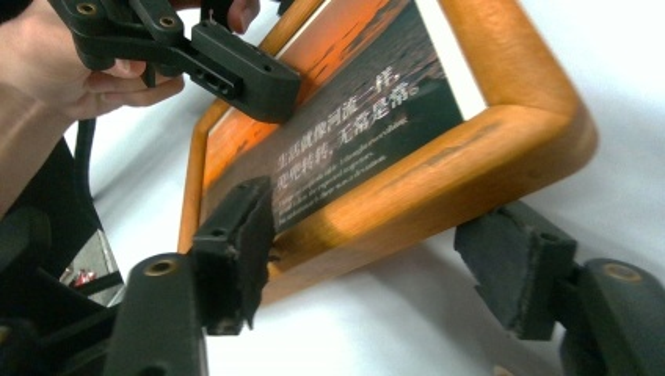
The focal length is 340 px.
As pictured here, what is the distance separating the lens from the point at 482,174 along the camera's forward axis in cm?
6.6

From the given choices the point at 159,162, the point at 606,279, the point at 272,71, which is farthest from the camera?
the point at 159,162

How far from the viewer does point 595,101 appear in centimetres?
11.8

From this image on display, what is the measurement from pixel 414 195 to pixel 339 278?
70 millimetres

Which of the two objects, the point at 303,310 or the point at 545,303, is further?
the point at 303,310

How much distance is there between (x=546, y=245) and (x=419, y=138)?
39mm

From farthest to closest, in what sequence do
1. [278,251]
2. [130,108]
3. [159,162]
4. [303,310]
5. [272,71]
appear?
[130,108] → [159,162] → [303,310] → [272,71] → [278,251]

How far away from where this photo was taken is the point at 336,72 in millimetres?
120

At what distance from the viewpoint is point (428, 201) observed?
0.078m

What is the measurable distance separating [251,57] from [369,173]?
58 millimetres

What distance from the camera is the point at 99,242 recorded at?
162.1 centimetres

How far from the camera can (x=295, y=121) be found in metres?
0.129

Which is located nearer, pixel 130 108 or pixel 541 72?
pixel 541 72

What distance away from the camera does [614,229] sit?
0.100 meters

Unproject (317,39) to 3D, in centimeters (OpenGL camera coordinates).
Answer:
(-0.6, 6.2, -14.3)

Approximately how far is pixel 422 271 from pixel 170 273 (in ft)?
0.293

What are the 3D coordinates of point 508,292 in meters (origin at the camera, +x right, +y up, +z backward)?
(0.038, -0.022, -0.072)

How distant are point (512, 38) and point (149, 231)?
23.5 cm

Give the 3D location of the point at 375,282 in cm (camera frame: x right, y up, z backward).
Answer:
(1.7, -3.7, -13.2)

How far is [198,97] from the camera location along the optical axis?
27.7 centimetres

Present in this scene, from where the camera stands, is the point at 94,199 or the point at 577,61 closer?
the point at 577,61

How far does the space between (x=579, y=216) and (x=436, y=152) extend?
0.205 ft

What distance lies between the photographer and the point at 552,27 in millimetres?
138
